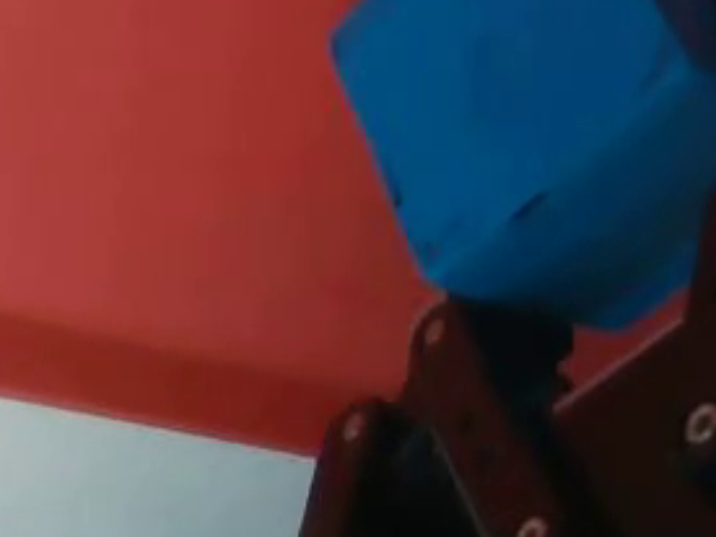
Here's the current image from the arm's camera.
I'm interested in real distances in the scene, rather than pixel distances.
* **d(the spot at pixel (463, 84), the spot at pixel (128, 221)):** 9.5 cm
* **more remote of the spot at pixel (128, 123) and the spot at pixel (629, 258):** the spot at pixel (128, 123)
* **the spot at pixel (629, 258) / the spot at pixel (128, 123) distance:** 10.0 cm
* **deeper of the spot at pixel (395, 351) and the spot at pixel (354, 3):** the spot at pixel (395, 351)
* **distance between the spot at pixel (177, 359) and the spot at pixel (354, 3):** 9.4 cm
* **depth of the spot at pixel (463, 84):** 22.3 cm
* **distance from camera to the spot at pixel (128, 221):** 29.7 cm
